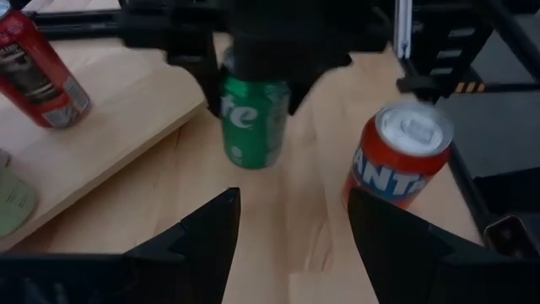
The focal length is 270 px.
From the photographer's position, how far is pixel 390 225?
0.251 ft

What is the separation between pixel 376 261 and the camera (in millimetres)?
85

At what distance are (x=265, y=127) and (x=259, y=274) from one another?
14.0 centimetres

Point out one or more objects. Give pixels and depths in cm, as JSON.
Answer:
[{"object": "orange can", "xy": [397, 160], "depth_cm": 19.3}]

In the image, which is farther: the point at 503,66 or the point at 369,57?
the point at 503,66

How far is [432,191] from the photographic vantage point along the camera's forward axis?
30.2 centimetres

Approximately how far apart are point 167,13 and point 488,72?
2.097m

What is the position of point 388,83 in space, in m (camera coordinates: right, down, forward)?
(0.174, -0.107, 0.406)

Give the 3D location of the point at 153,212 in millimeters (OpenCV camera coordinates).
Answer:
(-131, 64, 301)

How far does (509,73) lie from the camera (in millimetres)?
1649

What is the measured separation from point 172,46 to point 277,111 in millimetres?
93

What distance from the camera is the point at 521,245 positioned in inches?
8.80

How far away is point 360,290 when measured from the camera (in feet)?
0.812

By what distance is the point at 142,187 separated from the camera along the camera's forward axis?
32.1 cm

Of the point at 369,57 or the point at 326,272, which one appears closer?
the point at 326,272

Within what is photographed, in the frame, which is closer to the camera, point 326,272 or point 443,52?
point 326,272

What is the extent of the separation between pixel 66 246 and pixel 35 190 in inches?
2.57

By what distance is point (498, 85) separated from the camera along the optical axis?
157.6 cm
